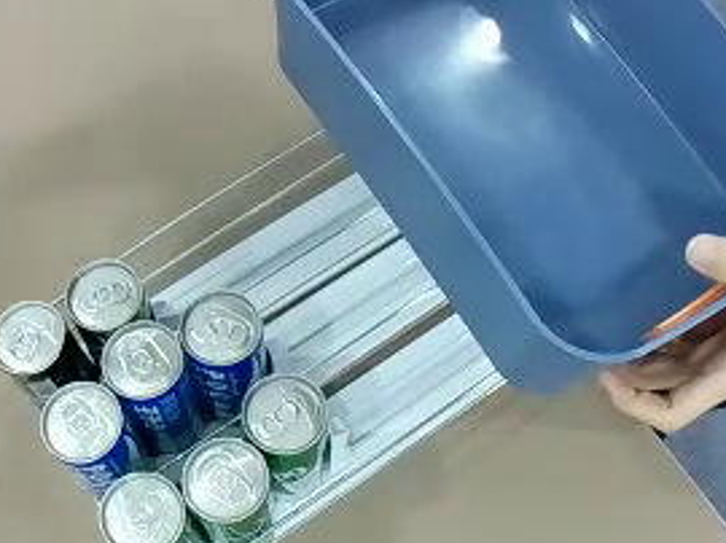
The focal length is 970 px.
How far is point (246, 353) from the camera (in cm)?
59.1
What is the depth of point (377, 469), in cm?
70.7
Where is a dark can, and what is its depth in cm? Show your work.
Pixel: (221, 326)
Endpoints: (189, 364), (264, 345)
Apparent size = sqrt((264 - 189)^2 + (364 - 345)^2) = 77 px
Physical size ≈ 4.8 cm
Distance = focal length * physical size / apparent size = 970 * 4.8 / 77 = 60.5 cm
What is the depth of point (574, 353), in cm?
41.2
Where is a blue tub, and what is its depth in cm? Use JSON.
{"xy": [552, 111], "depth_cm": 53.0}
